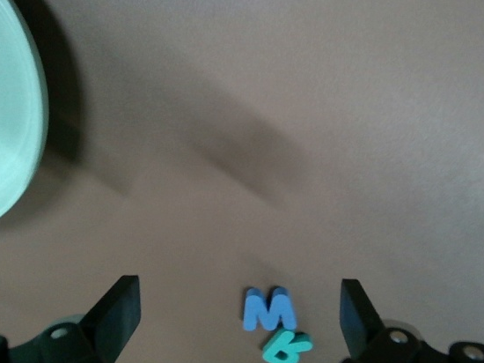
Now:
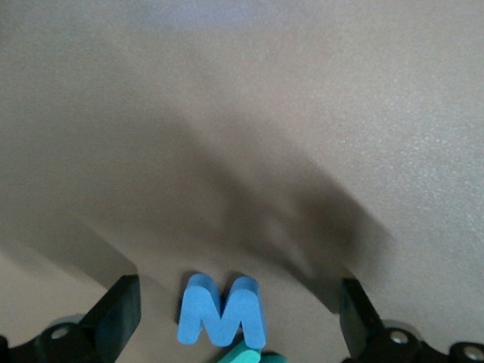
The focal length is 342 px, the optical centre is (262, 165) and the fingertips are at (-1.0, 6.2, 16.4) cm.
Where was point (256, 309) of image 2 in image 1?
[288, 306]
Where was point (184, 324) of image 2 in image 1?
[247, 319]
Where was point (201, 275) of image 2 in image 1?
[253, 289]
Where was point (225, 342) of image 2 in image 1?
[272, 327]
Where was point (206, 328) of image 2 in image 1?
[260, 320]
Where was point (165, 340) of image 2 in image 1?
[235, 330]
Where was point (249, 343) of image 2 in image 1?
[286, 326]
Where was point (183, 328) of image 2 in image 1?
[246, 322]
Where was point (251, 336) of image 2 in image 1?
[287, 322]
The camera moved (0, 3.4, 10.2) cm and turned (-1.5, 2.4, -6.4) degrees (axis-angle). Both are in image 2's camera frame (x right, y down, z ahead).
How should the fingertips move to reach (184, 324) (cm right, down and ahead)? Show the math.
Same point in image 1: (247, 319)
Lens distortion: small
Without the rotation = (247, 319) rotated by (1.5, -2.4, 6.4) degrees = (216, 306)
Parallax in x = 216 − 184 = 32 px
Pixels from centre = 216 − 262 = -46 px
Depth = (focal length × move right − pixels from centre × move ahead) ÷ parallax = (342 × 0 − (-46) × 10.2) ÷ 32 = (0 − (-469.2)) ÷ 32 = 469.2 ÷ 32 = 14.7 cm
Right of the camera = (x − centre x) × depth ÷ focal length = (184 − 262) × 14.7 ÷ 342 = -3.4 cm
Down from the camera = (y − centre y) × depth ÷ focal length = (324 − 165) × 14.7 ÷ 342 = 6.8 cm
Offset = (right, down, depth) − fingertips = (-3.4, 6.8, 14.7) − (-1.0, 6.2, 16.4) = (-2.4, 0.6, -1.7) cm
Is that point where the fingertips would close? maybe
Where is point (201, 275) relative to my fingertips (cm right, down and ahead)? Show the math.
Same point in image 1: (253, 289)
Lens distortion: small
Without the rotation = (253, 289) rotated by (1.5, -2.4, 6.4) degrees = (226, 277)
Parallax in x = 226 − 201 = 25 px
Pixels from centre = 226 − 262 = -36 px
Depth = (focal length × move right − pixels from centre × move ahead) ÷ parallax = (342 × 0 − (-36) × 10.2) ÷ 25 = (0 − (-367.2)) ÷ 25 = 367.2 ÷ 25 = 14.7 cm
Right of the camera = (x − centre x) × depth ÷ focal length = (201 − 262) × 14.7 ÷ 342 = -2.6 cm
Down from the camera = (y − centre y) × depth ÷ focal length = (275 − 165) × 14.7 ÷ 342 = 4.7 cm
Offset = (right, down, depth) − fingertips = (-2.6, 4.7, 14.7) − (-1.0, 6.2, 16.4) = (-1.6, -1.5, -1.7) cm
Is that point where the fingertips would close? maybe
